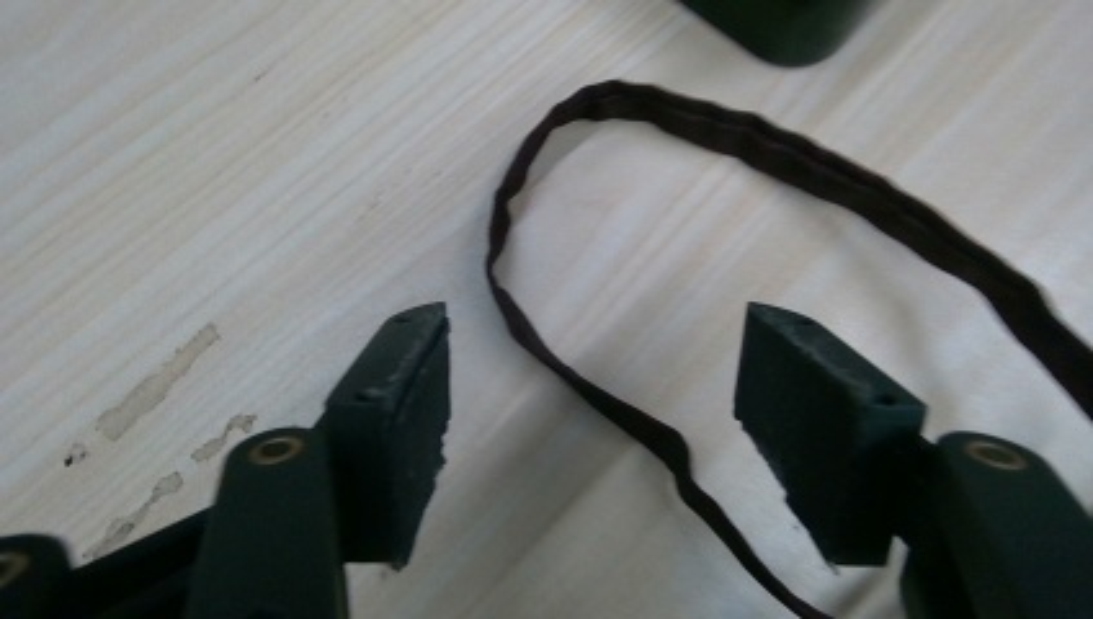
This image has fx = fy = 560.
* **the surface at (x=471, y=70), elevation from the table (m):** 0.00
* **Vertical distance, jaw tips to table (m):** 0.03
